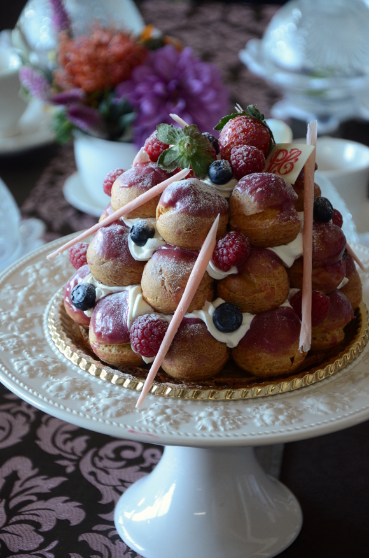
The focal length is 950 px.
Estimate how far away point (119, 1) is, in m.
1.044
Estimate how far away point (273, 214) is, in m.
0.538
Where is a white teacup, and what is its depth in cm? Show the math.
Pixel: (100, 162)
Edges: (91, 197), (107, 139)
Span in the image = sqrt((107 - 91)**2 + (197 - 139)**2) = 60 px
Actual span ~ 5.7 cm
Distance = focal length * actual span / span in the image = 950 * 5.7 / 60 = 90.2 cm
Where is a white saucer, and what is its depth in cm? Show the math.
Pixel: (81, 196)
Edges: (66, 179), (98, 216)
Span in the image = sqrt((98 - 66)**2 + (216 - 179)**2) = 49 px
Actual span ~ 5.0 cm
Distance = focal length * actual span / span in the image = 950 * 5.0 / 49 = 96.9 cm
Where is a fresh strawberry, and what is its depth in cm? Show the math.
Pixel: (244, 132)
Edges: (219, 135), (270, 128)
Span in the image = sqrt((270 - 219)**2 + (135 - 128)**2) = 51 px
Actual span ~ 3.1 cm
Distance = focal length * actual span / span in the image = 950 * 3.1 / 51 = 57.7 cm
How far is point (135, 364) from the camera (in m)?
0.562
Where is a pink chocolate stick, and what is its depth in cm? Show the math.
Pixel: (307, 241)
Edges: (301, 351), (311, 122)
Span in the image = sqrt((311 - 301)**2 + (351 - 122)**2) = 229 px
Actual span ~ 13.2 cm
Distance = focal length * actual span / span in the image = 950 * 13.2 / 229 = 54.8 cm
